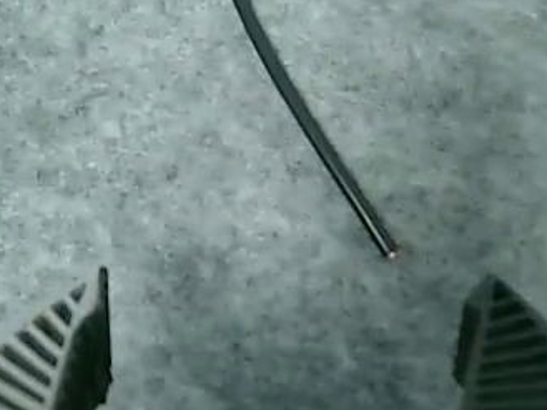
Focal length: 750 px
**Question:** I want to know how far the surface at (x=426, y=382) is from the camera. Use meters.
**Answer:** 0.173 meters.

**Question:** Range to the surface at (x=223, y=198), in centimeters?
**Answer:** 17.4 centimeters.

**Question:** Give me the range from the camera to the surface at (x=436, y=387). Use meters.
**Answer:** 0.173 meters.

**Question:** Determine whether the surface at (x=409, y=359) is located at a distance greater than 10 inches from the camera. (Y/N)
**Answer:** N.

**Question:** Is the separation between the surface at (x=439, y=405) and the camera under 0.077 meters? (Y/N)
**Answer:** N.

